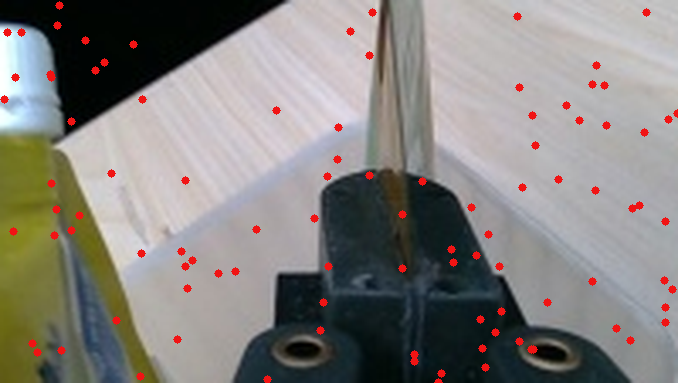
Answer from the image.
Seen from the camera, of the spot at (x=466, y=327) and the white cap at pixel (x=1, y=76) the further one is the white cap at pixel (x=1, y=76).
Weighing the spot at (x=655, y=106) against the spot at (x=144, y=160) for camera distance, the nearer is the spot at (x=655, y=106).
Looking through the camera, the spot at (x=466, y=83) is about 38 cm away.
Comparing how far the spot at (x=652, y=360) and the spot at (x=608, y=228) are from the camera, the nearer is the spot at (x=652, y=360).
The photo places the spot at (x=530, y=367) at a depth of 7 cm.
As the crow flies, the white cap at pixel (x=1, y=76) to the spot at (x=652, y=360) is 17 cm.
